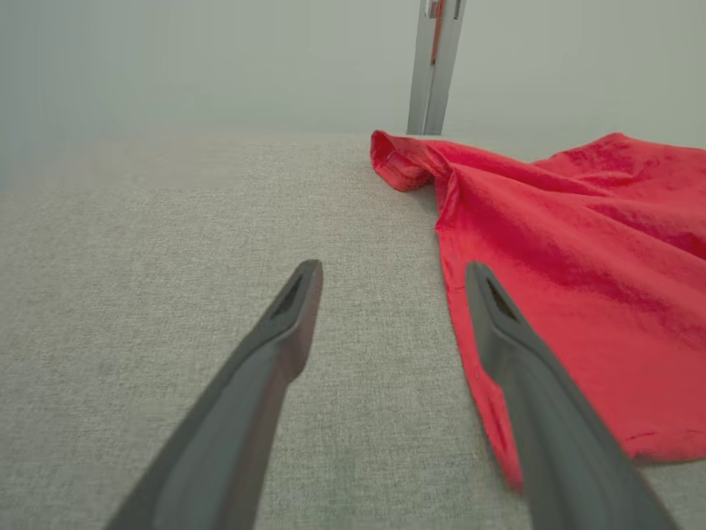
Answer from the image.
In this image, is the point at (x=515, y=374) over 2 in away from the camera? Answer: yep
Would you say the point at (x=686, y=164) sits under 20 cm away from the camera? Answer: nope
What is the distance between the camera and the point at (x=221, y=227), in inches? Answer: 10.6 in
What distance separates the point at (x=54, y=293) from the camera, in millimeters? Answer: 227 mm
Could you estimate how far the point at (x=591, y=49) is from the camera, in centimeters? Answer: 63.4 cm
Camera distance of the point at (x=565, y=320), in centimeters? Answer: 20.6 cm
